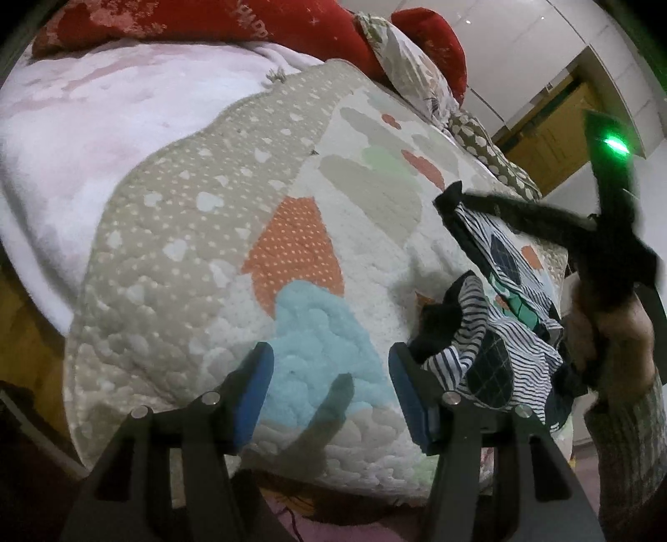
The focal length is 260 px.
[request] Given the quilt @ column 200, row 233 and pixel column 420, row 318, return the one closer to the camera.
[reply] The quilt @ column 200, row 233
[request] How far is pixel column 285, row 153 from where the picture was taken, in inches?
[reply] 8 in
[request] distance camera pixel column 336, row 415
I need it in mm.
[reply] 135 mm
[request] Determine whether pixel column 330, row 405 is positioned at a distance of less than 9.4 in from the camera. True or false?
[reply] True
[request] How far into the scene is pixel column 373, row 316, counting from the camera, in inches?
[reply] 7 in
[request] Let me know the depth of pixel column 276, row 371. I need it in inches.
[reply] 5 in
